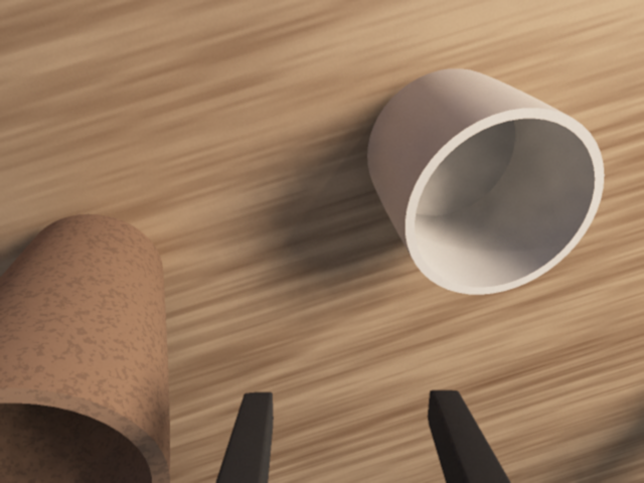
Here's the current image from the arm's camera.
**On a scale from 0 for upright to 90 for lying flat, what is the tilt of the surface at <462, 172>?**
90 deg

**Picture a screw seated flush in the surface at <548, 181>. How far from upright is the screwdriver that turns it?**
89 deg

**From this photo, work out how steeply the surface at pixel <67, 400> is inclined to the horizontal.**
1 deg

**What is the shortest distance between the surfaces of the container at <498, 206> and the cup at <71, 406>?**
88mm

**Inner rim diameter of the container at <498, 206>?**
63mm

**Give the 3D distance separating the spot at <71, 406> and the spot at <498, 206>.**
176mm

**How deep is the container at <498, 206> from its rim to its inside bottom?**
53mm

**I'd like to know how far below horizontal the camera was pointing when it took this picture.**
57 deg

